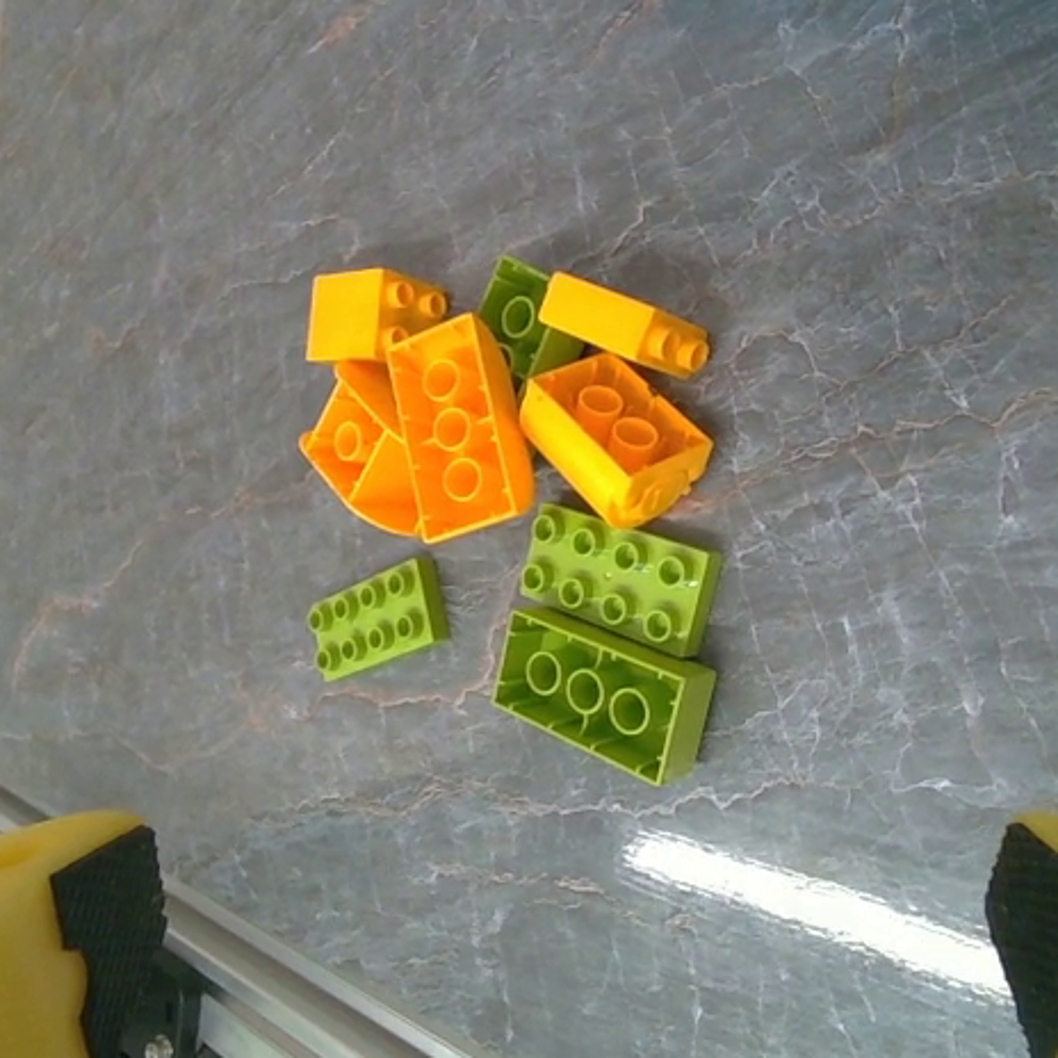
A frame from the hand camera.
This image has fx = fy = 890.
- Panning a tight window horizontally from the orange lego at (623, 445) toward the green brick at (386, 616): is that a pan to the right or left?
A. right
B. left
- B. left
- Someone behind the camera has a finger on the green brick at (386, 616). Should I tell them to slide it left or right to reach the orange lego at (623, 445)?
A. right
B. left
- A. right
